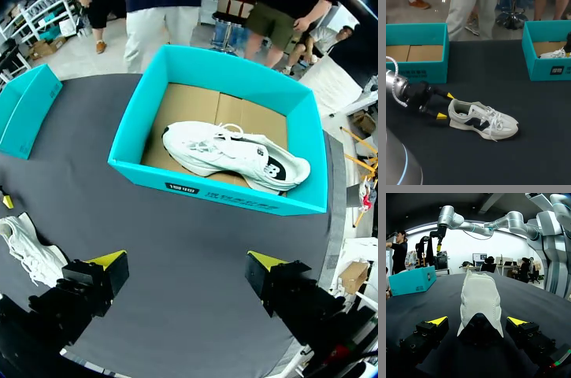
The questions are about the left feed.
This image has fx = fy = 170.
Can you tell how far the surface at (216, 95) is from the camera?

0.389 m

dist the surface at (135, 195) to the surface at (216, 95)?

0.331 m

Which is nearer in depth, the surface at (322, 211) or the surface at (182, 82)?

the surface at (322, 211)

